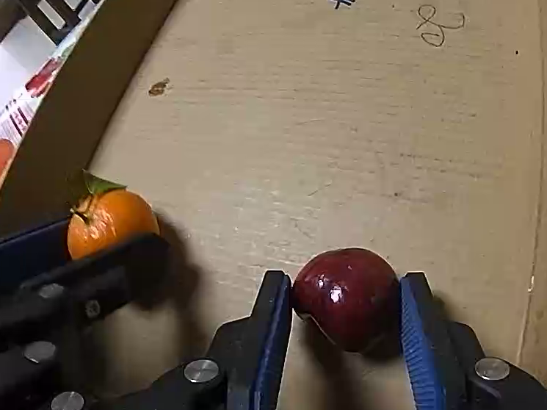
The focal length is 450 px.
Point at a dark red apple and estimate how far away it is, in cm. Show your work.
Position in the image: (346, 301)
Opposite edges: (309, 260), (393, 329)
Apparent size = sqrt((393 - 309)^2 + (329 - 260)^2) = 109 px
True size: about 2.9 cm
Distance from the camera = focal length * true size / apparent size = 450 * 2.9 / 109 = 12.0 cm
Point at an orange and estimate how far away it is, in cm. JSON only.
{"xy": [109, 217], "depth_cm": 13.5}
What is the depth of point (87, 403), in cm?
6.4
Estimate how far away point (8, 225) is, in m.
0.154
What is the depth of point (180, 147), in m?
0.180
